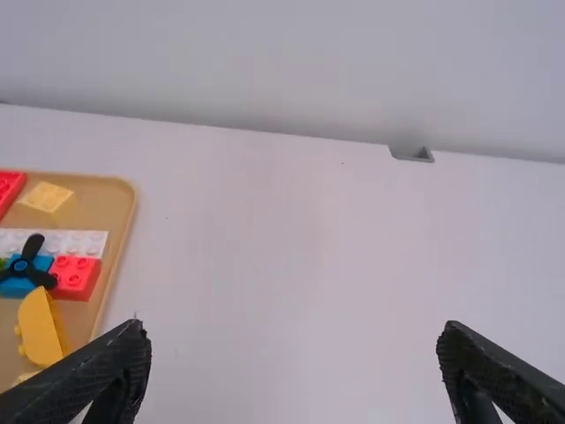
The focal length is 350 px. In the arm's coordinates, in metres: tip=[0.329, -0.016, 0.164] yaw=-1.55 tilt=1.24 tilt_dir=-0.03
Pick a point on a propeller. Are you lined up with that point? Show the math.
Propeller: at (33, 244)
Going straight down, the gripper lands: below the picture
Gap right in the picture ≈ -0.197 m
Gap up in the picture ≈ 0.145 m
Picture right, in the arm's axes = (cos(yaw), sin(yaw)) = (cos(-1.55), sin(-1.55)) = (0.021, -1.000)
Picture up, in the arm's axes = (-sin(yaw), cos(yaw)) = (1.000, 0.021)
Move = gap right * picture right + gap up * picture up = -0.197 * (0.021, -1.000) + 0.145 * (1.000, 0.021) = (0.141, 0.200) m
Target = tip + move = (0.329, -0.016) + (0.141, 0.200) = (0.470, 0.184) m
Distance to move = sqrt(0.141^2 + 0.200^2) = 0.245 m
Lined up (within 0.02 m)? 0.245 >= 0.02, so no
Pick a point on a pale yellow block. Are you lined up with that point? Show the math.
Pale yellow block: at (48, 197)
Going straight down, the gripper lands: below the picture
Gap right in the picture ≈ -0.216 m
Gap up in the picture ≈ 0.208 m
Picture right, in the arm's axes = (cos(yaw), sin(yaw)) = (cos(-1.55), sin(-1.55)) = (0.021, -1.000)
Picture up, in the arm's axes = (-sin(yaw), cos(yaw)) = (1.000, 0.021)
Move = gap right * picture right + gap up * picture up = -0.216 * (0.021, -1.000) + 0.208 * (1.000, 0.021) = (0.203, 0.220) m
Target = tip + move = (0.329, -0.016) + (0.203, 0.220) = (0.532, 0.204) m
Distance to move = sqrt(0.203^2 + 0.220^2) = 0.299 m
Lined up (within 0.02 m)? 0.299 >= 0.02, so no
